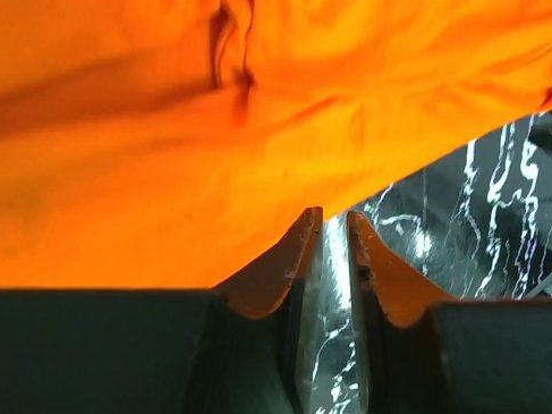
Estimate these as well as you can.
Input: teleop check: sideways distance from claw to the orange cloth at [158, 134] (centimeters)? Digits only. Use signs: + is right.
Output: -6.1
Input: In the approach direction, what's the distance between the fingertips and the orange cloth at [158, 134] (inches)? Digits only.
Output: 0.9
